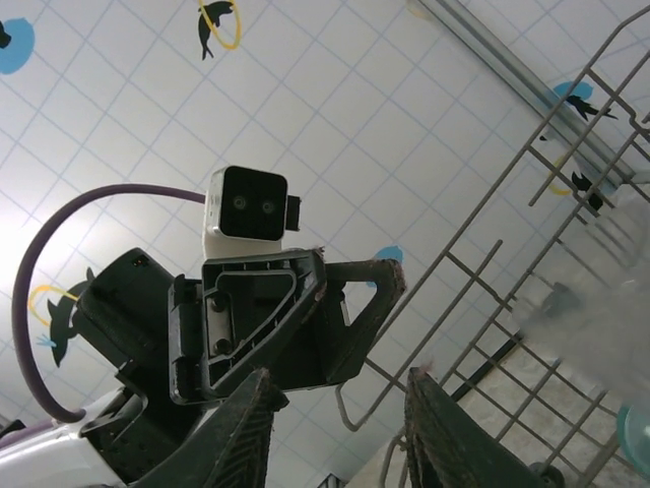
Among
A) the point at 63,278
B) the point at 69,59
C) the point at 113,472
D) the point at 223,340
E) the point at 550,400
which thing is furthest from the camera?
the point at 63,278

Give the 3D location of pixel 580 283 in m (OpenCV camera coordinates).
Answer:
(0.355, 0.054, 0.556)

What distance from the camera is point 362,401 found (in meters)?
0.721

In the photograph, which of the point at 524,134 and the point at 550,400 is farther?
the point at 524,134

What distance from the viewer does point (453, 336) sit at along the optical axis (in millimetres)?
711

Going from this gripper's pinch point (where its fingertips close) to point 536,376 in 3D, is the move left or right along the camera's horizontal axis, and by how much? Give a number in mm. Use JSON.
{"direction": "right", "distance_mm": 259}

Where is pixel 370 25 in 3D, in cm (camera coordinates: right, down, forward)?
(6.6, -35.2, 63.5)

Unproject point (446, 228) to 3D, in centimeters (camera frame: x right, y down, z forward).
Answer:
(20.3, -2.8, 68.6)

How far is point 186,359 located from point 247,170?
0.110 meters

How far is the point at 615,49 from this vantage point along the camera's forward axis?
478 millimetres

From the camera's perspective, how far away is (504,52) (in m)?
0.618

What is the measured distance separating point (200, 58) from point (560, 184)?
0.638 meters

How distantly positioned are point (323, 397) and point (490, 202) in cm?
45.1

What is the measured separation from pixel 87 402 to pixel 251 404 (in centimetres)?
80.7

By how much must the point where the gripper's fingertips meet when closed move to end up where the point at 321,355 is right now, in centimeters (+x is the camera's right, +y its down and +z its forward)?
(-0.6, 2.4, 11.7)

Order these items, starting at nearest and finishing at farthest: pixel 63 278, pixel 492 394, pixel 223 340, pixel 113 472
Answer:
pixel 223 340, pixel 113 472, pixel 492 394, pixel 63 278

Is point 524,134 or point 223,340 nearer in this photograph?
point 223,340

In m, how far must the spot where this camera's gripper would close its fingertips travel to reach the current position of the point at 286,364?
0.111

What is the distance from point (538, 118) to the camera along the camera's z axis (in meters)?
0.663

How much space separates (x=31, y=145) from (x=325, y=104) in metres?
0.488

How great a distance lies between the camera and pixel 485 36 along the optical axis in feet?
2.014

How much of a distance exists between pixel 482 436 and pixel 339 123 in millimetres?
639

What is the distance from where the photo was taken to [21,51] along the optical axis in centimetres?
62.5

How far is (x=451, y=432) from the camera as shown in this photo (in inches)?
2.47

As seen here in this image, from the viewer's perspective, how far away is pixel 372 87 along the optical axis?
650 millimetres

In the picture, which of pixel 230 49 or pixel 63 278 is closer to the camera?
pixel 230 49

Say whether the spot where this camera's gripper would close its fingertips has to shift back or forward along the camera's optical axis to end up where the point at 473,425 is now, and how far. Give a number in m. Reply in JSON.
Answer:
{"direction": "back", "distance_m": 0.030}
